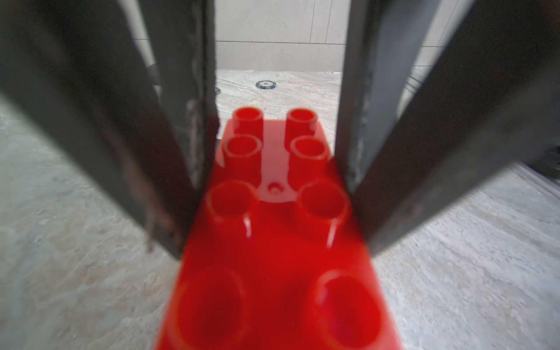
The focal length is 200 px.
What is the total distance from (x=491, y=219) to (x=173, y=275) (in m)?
0.229

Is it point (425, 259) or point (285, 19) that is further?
point (285, 19)

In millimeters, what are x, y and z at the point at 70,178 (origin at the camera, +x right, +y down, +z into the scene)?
(-163, -4, 158)

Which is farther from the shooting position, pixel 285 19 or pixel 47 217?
pixel 285 19

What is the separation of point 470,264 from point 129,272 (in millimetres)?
207

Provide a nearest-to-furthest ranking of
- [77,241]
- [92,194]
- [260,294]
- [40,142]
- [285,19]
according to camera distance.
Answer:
1. [260,294]
2. [77,241]
3. [92,194]
4. [40,142]
5. [285,19]

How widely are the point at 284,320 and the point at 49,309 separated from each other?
12.8 centimetres

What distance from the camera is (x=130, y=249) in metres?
0.119

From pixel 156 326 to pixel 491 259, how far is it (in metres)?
0.202

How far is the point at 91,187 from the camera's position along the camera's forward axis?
15.3 centimetres

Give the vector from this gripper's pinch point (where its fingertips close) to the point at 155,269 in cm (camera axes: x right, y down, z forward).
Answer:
(-6.7, -0.4, 1.7)

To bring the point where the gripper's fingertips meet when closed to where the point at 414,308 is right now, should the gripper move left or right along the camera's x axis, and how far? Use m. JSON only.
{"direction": "right", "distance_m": 0.076}

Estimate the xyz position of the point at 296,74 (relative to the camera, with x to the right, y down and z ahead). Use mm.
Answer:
(49, -203, 389)

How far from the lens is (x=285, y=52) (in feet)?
1.630

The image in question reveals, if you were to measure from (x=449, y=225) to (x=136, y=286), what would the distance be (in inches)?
8.26

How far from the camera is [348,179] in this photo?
2.55 inches

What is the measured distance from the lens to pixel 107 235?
12.5 cm

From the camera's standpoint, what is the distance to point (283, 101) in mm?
294

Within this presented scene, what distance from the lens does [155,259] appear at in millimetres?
116

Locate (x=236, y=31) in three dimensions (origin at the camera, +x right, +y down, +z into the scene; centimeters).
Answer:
(-8.5, -34.2, 47.1)

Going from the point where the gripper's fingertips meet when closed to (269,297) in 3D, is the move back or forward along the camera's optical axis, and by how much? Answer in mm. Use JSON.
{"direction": "back", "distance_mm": 49}

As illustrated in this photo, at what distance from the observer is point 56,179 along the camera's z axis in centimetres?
15.7

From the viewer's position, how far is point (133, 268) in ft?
0.366

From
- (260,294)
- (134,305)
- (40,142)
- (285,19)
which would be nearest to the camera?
(260,294)

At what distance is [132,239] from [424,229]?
0.199 meters

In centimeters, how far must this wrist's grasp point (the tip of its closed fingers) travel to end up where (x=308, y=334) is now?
5.7

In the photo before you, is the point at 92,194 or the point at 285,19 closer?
the point at 92,194
